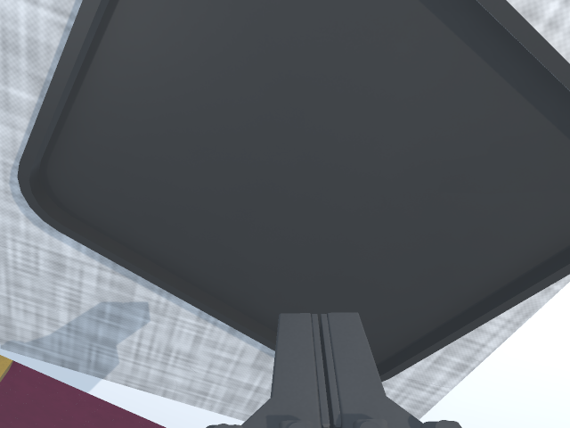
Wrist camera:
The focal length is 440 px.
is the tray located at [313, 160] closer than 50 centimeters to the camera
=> Yes.
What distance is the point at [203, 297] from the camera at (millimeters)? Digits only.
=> 234
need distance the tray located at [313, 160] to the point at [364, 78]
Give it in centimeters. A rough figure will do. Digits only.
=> 4
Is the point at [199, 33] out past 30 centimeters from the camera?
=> No.
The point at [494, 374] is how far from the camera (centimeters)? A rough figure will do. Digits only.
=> 26
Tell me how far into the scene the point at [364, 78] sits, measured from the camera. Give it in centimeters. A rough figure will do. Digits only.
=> 16
